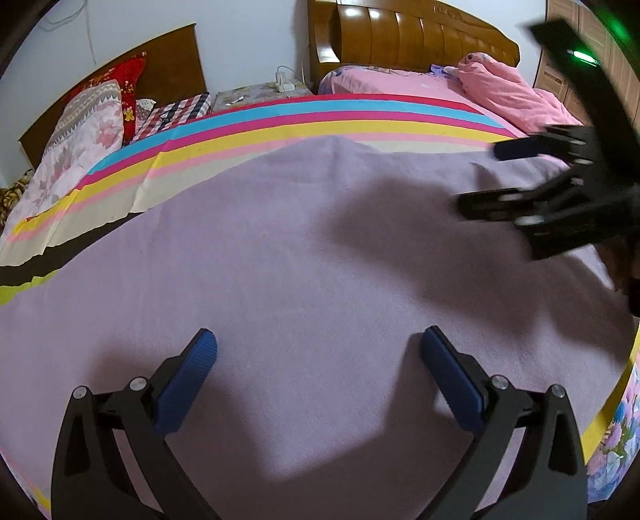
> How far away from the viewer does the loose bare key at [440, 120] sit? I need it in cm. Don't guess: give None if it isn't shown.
None
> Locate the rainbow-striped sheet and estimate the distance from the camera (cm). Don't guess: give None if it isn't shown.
[279, 119], 29.5 centimetres
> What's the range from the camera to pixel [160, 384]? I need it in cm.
Somewhere near 6.4 centimetres.
